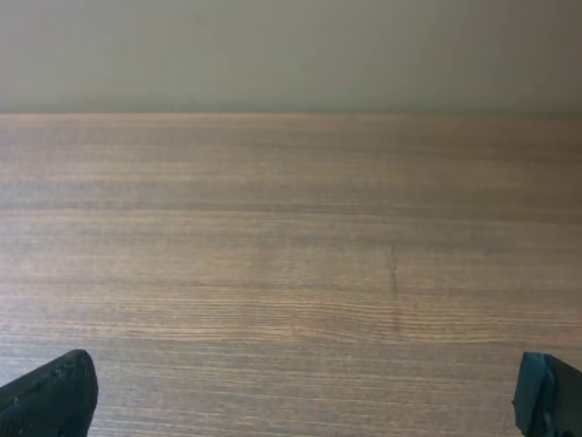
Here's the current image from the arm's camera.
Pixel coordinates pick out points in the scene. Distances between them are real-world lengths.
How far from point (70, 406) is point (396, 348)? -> About 9.5 in.
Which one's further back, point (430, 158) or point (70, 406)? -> Point (430, 158).
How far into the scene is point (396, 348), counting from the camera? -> About 11.6 in.
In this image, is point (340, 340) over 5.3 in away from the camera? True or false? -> True.
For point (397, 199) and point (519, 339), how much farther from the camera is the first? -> About 5.5 in.
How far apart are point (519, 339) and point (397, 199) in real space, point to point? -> About 7.1 in.
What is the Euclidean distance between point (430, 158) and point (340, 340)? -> About 11.0 in.
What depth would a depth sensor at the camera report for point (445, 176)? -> About 18.4 in.
